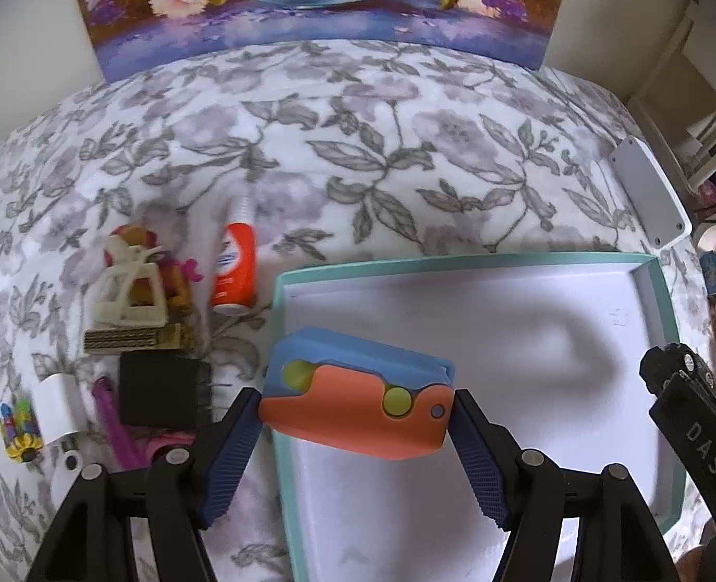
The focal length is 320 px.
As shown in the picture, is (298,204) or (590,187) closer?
(298,204)

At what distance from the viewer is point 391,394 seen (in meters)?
0.105

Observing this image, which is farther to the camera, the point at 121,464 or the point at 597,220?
the point at 597,220

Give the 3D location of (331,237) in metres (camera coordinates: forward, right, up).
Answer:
(0.199, -0.017, 0.034)

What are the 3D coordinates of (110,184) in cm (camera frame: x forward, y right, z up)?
(21.0, -21.7, 9.8)

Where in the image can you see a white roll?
(57, 409)

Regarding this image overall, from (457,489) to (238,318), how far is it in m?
0.161

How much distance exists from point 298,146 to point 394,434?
20.8 centimetres

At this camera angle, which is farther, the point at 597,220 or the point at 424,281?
the point at 597,220

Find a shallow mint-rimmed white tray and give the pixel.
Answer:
[654,284]

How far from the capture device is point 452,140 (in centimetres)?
23.3

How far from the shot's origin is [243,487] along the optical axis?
0.147 m

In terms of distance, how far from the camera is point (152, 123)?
9.32 inches

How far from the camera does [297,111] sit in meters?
0.232

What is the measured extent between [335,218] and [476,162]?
4.86 inches

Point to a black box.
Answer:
(161, 391)

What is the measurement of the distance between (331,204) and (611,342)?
227 mm

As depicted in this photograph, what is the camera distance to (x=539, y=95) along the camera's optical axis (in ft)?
0.900

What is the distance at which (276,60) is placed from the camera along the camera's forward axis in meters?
0.268

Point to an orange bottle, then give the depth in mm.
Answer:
[237,274], 168 mm

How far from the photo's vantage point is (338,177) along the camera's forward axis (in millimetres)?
209

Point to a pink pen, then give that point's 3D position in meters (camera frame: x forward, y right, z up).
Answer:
(111, 420), at (0.137, -0.146, -0.075)
